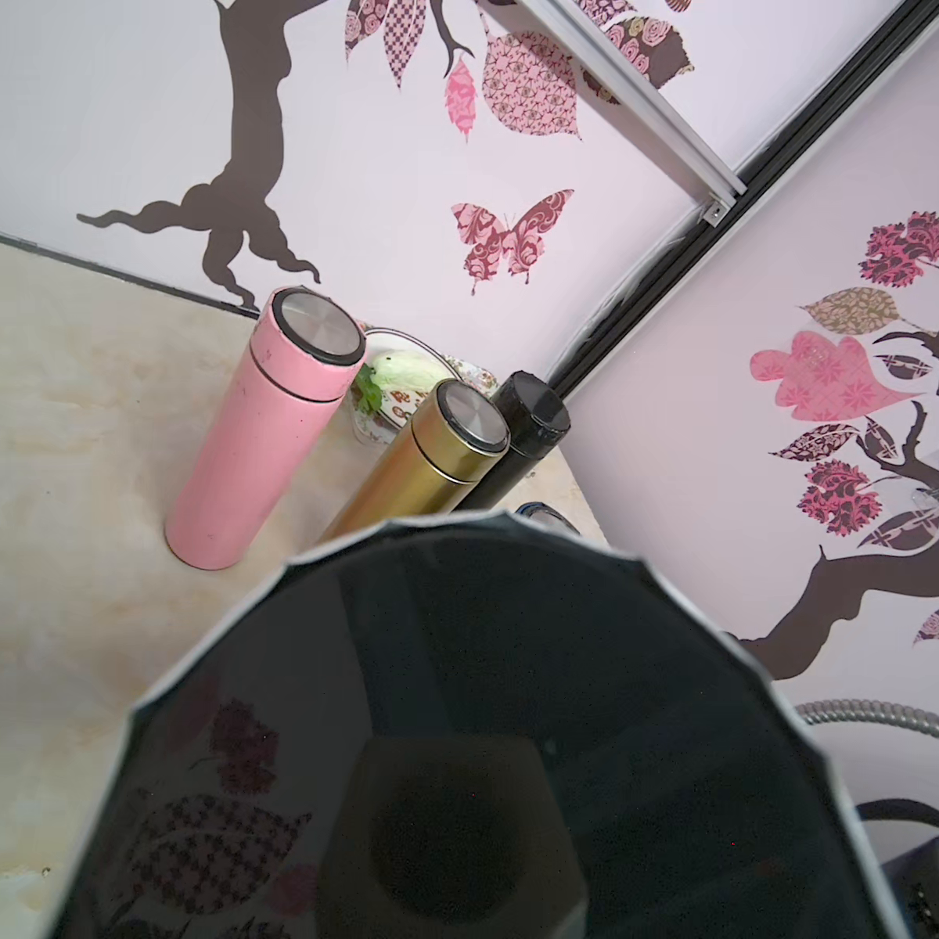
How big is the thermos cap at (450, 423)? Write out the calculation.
Actual size ≈ 5.6 cm
Edges: (425, 400), (493, 462)
Apparent size = √((493 − 425)² + (462 − 400)²) = 92 px
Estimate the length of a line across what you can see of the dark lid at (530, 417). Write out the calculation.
Actual size ≈ 6.1 cm
Edges: (500, 385), (556, 444)
Apparent size = √((556 − 500)² + (444 − 385)²) = 81 px
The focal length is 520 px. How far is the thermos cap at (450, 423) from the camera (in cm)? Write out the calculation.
Distance from the camera = focal length × actual size / apparent size = 520 × 5.6 / 92 = 31.7 cm
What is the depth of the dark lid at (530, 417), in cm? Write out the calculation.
Distance from the camera = focal length × actual size / apparent size = 520 × 6.1 / 81 = 39.2 cm
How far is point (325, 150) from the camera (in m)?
0.57
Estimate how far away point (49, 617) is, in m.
0.33
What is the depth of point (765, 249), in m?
0.76
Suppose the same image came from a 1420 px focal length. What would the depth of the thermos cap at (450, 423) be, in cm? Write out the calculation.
Distance from the camera = focal length × actual size / apparent size = 1420 × 5.6 / 92 = 86.4 cm
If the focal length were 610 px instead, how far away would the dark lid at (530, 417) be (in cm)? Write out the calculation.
Distance from the camera = focal length × actual size / apparent size = 610 × 6.1 / 81 = 45.9 cm
